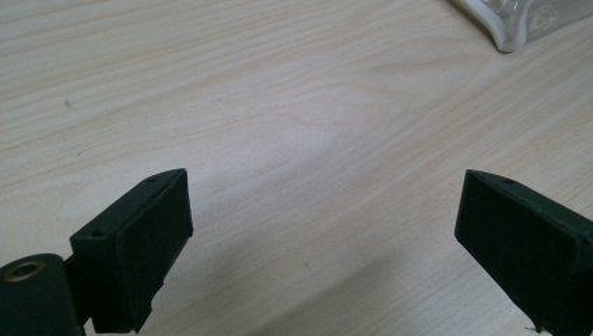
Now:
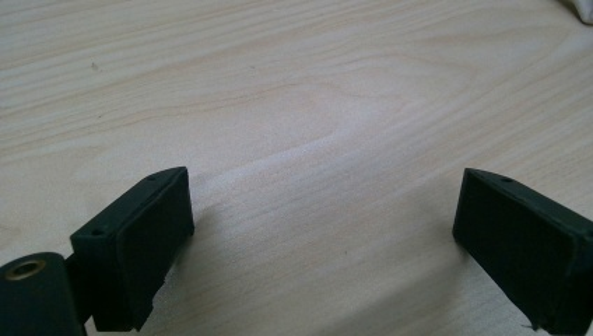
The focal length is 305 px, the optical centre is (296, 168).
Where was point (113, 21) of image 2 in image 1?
[81, 56]
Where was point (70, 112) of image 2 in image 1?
[49, 151]
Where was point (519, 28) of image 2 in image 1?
[449, 56]
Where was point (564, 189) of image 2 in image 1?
hidden
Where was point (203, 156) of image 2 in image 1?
hidden
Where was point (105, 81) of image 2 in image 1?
[80, 119]
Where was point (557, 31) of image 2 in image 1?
[478, 58]
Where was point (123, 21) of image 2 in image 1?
[91, 56]
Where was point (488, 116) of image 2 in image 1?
[422, 138]
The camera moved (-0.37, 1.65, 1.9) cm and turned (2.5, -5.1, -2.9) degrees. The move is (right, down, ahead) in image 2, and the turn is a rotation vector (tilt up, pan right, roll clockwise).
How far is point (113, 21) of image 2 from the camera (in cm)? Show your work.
Same point in image 1: (81, 56)
Lens distortion: small
Corrected for the turn = (81, 56) rotated by (-2.5, 5.1, 2.9) degrees = (127, 67)
Shift in y = 67 − 21 = 46 px
Pixels from centre = 67 − 168 = -101 px
Depth = (focal length × move down − pixels from centre × move ahead) / shift = (305 × 1.65 − (-101) × 1.9) / 46 = (503.25 − (-191.9)) / 46 = 695.15 / 46 = 15.1 cm
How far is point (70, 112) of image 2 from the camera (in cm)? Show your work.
Same point in image 1: (49, 151)
Lens distortion: small
Corrected for the turn = (49, 151) rotated by (-2.5, 5.1, 2.9) degrees = (92, 154)
Shift in y = 154 − 112 = 42 px
Pixels from centre = 154 − 168 = -14 px
Depth = (focal length × move down − pixels from centre × move ahead) / shift = (305 × 1.65 − (-14) × 1.9) / 42 = (503.25 − (-26.6)) / 42 = 529.85 / 42 = 12.6 cm
